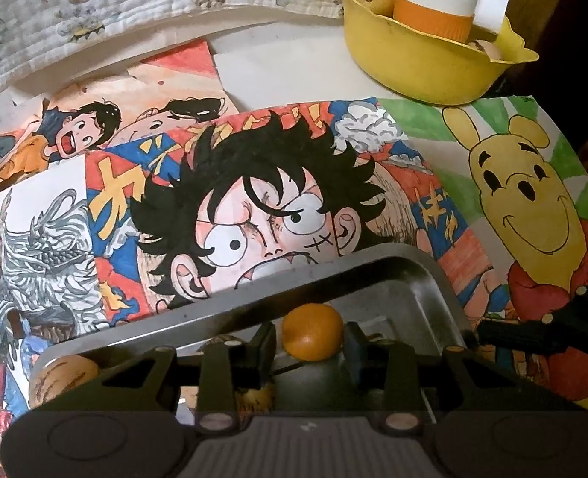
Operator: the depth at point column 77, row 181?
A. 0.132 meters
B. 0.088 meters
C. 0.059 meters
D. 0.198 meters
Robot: D.
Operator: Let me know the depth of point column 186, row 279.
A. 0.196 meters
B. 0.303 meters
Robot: A.
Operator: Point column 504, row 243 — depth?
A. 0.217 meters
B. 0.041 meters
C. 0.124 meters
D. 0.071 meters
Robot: A.
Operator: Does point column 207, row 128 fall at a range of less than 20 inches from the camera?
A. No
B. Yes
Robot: B.
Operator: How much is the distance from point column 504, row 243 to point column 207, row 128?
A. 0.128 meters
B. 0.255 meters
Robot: B.
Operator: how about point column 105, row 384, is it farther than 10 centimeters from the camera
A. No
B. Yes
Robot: A.
